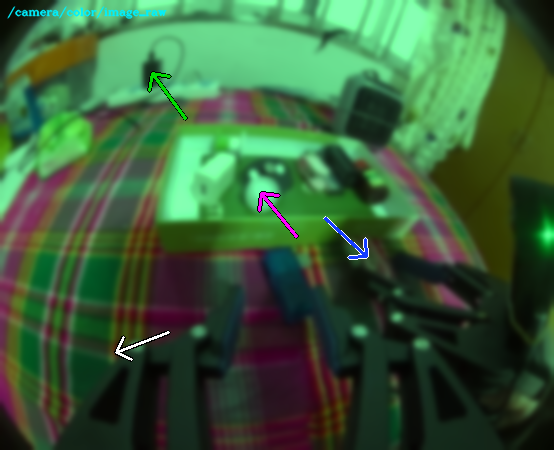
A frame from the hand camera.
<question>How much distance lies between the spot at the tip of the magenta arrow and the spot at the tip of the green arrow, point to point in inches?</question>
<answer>15.7 inches</answer>
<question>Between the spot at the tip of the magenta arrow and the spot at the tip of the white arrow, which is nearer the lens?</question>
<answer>the spot at the tip of the white arrow</answer>
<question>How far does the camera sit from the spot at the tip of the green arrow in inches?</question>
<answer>11.2 inches</answer>
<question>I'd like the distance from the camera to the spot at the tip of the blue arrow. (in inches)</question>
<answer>6.5 inches</answer>
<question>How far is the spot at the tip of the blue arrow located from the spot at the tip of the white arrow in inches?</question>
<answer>7.8 inches</answer>
